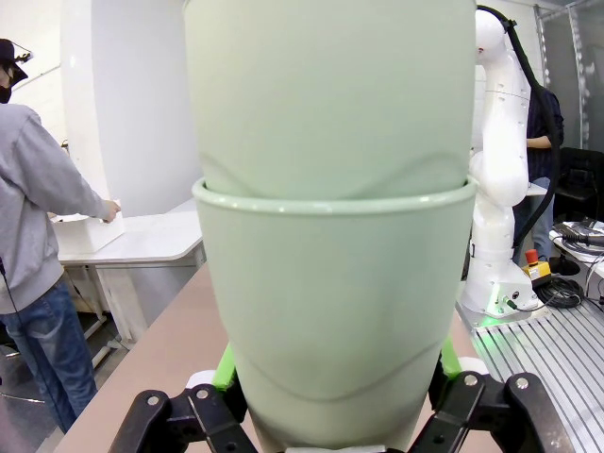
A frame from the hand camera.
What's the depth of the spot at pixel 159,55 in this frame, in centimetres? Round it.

228 cm

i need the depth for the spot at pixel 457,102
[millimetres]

62 mm

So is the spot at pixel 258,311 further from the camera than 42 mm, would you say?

Yes

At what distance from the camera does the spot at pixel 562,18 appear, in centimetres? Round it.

226 cm

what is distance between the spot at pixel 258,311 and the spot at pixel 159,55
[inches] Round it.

112 in

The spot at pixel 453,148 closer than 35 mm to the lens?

No

